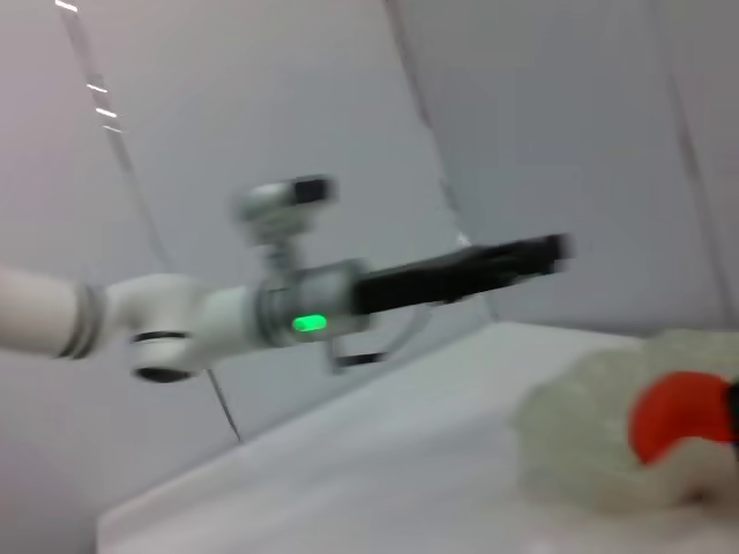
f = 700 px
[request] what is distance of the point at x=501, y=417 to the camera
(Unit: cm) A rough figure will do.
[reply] 70
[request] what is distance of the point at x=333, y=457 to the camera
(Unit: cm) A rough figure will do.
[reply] 75
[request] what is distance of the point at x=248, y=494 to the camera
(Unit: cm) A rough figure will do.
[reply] 73
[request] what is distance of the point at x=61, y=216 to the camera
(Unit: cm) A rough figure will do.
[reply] 82
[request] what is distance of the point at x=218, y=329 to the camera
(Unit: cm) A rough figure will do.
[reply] 59
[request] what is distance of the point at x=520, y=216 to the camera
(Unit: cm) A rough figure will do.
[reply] 91
